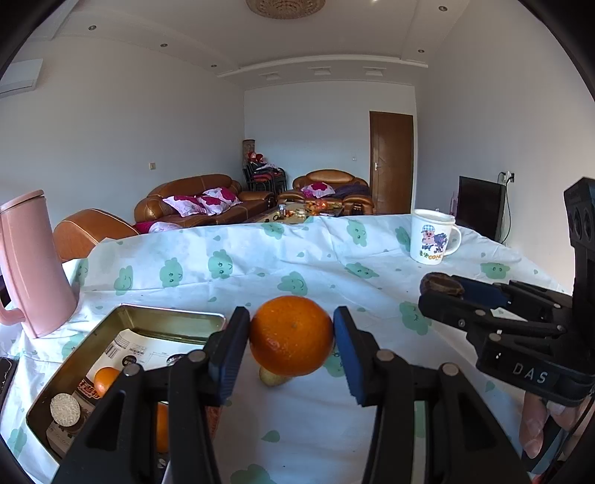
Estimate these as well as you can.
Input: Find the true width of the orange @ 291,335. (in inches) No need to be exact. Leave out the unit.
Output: 2
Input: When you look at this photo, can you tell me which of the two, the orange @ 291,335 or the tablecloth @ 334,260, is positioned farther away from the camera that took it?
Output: tablecloth
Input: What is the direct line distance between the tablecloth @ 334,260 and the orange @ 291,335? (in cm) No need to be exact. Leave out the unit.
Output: 34
